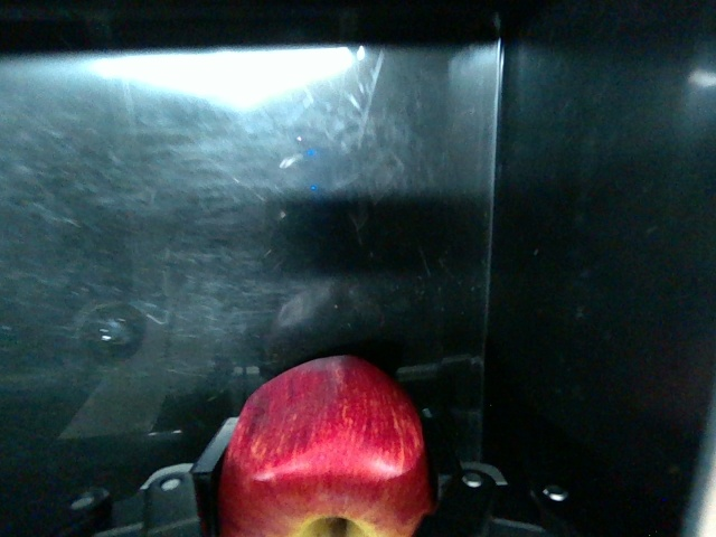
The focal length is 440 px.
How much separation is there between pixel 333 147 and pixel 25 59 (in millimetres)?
102

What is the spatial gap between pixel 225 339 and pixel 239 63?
10.1cm

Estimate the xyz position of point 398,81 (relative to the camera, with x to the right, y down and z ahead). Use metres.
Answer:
(0.013, -0.066, 0.148)

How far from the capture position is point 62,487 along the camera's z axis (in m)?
0.188

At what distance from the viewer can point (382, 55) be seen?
0.475 ft

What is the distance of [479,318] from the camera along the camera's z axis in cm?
17.8

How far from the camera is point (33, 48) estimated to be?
0.137 metres

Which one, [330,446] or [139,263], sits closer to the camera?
[330,446]

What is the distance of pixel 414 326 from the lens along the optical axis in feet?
0.579

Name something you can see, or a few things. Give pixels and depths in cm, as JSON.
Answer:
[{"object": "box", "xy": [583, 224], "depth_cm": 11.3}, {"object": "apple", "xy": [326, 449], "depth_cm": 11.3}]

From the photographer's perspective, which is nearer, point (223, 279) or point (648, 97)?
point (648, 97)

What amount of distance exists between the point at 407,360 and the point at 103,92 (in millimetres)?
147

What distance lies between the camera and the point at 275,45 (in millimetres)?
141

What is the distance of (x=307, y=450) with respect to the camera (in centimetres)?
11.3

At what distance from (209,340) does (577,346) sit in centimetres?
13.2

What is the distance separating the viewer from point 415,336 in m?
0.178

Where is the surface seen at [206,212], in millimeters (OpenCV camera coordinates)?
(-56, -22, 157)
